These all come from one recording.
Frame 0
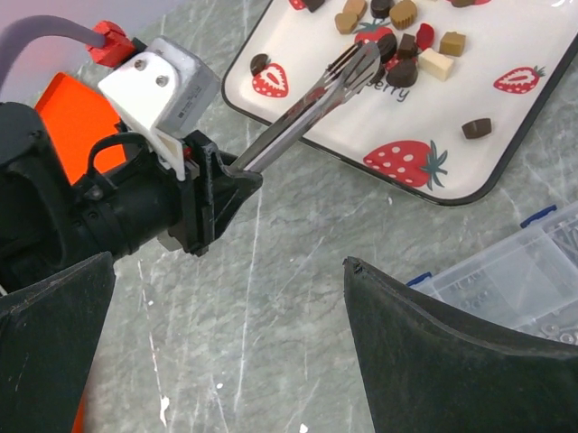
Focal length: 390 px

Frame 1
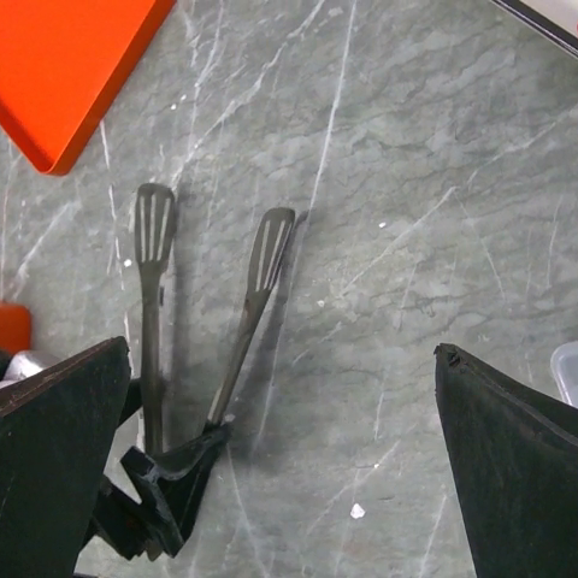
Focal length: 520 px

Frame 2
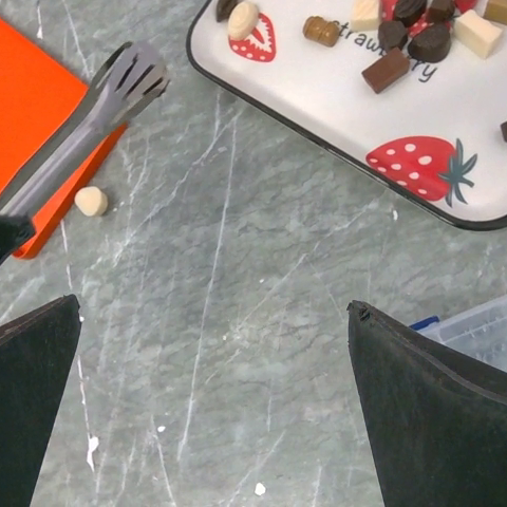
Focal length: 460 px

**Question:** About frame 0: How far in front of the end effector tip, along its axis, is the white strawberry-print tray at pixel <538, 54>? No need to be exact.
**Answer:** 307 mm.

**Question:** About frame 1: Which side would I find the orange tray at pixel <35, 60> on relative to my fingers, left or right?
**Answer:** Left.

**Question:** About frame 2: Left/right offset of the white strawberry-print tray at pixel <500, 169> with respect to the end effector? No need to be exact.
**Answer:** 223 mm right.

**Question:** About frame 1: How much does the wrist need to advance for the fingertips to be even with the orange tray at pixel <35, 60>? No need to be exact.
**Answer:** 343 mm.

